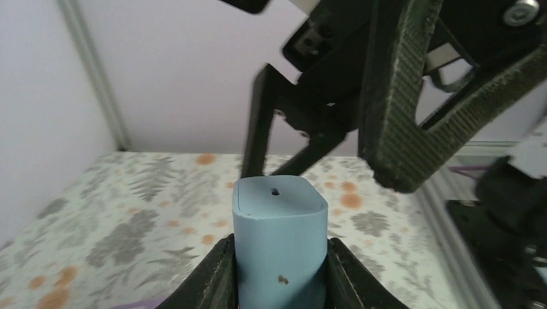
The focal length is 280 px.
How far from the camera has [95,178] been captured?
0.612 metres

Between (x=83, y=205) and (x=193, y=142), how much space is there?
28.2 cm

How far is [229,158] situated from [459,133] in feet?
1.978

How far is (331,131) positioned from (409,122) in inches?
3.84

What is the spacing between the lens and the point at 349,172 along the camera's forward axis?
595 millimetres

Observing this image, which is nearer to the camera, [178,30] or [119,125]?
[178,30]

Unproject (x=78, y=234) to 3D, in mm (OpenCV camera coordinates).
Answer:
(-342, 140, 481)

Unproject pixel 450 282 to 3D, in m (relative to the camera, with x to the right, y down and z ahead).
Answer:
(0.242, 0.178, 0.381)

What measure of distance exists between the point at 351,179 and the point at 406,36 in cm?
53.0

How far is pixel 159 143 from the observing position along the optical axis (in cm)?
74.9

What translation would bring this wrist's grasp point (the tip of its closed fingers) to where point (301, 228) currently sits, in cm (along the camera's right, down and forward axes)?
(0.5, -1.5, -2.1)

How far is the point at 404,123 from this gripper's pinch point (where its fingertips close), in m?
0.058

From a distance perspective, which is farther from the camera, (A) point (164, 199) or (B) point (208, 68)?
(B) point (208, 68)

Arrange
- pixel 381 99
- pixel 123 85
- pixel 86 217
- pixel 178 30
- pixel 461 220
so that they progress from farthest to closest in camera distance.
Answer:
pixel 123 85 → pixel 178 30 → pixel 86 217 → pixel 461 220 → pixel 381 99

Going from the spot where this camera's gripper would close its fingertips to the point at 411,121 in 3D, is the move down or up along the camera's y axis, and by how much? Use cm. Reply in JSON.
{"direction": "up", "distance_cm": 4.2}

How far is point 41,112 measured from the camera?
0.525 metres

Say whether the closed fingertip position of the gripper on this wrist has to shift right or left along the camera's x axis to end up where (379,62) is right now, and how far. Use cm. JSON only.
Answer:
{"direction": "right", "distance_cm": 2.5}

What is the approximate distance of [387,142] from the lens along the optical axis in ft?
0.214

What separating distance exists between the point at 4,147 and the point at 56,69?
7.14 inches

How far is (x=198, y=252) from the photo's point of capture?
0.442 metres

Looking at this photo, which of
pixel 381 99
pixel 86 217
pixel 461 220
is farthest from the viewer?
pixel 86 217

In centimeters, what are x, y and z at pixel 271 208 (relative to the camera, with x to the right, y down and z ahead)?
(-0.1, 1.5, 7.6)

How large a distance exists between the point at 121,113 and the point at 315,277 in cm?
75.7

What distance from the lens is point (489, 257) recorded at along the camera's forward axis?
39.5 centimetres

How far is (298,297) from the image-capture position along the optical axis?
7.9 centimetres

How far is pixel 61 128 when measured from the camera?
571 mm

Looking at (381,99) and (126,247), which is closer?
(381,99)
